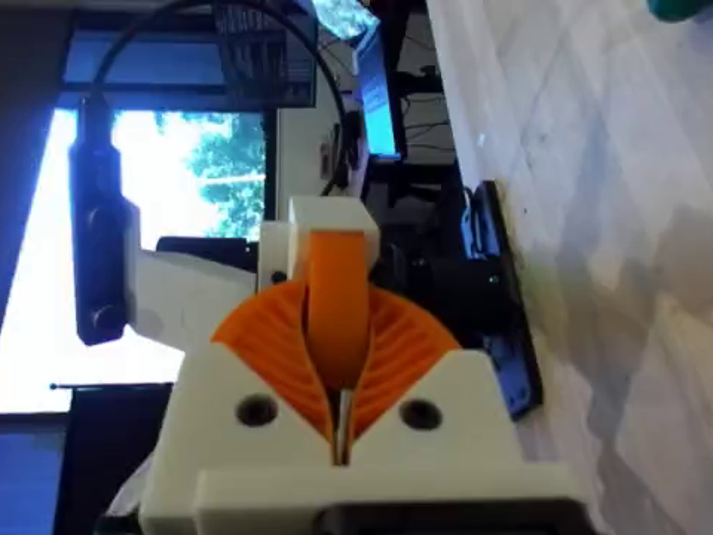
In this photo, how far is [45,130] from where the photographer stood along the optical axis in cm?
282.3

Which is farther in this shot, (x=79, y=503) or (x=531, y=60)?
(x=79, y=503)

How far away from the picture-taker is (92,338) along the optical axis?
1.025ft

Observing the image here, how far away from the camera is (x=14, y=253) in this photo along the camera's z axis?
253.8 centimetres

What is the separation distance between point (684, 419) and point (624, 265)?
0.085 metres

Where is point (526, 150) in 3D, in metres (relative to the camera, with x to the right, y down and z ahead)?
(0.131, -0.091, 0.428)

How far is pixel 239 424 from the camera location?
0.108 metres

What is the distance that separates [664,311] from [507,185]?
20.7cm

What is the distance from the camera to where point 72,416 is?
5.989ft

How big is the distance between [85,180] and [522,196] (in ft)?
1.035

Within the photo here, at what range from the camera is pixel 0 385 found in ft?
7.654

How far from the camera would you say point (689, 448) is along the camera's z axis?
0.856 feet

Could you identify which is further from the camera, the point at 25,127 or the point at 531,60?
the point at 25,127

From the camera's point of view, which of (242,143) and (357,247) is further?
(242,143)

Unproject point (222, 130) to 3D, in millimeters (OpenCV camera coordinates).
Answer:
(-782, -799, 3101)

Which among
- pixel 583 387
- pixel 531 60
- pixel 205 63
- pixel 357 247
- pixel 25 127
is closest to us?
pixel 357 247

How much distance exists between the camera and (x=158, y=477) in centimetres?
9.5

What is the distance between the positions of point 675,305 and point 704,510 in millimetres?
91

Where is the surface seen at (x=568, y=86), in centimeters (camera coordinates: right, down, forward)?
(14.0, -12.0, 36.9)

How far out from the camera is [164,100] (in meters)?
3.105

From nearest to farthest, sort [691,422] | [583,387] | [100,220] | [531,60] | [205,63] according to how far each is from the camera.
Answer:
[691,422] → [100,220] → [583,387] → [531,60] → [205,63]

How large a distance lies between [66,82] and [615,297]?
344.4 centimetres

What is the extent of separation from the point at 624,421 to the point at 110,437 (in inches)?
72.02
